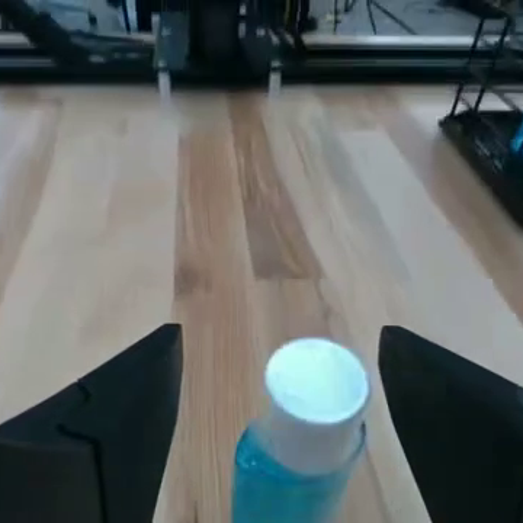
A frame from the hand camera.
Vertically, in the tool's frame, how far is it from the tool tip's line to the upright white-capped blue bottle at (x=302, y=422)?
0.3 in down
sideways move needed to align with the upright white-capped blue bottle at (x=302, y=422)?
0.1 in right
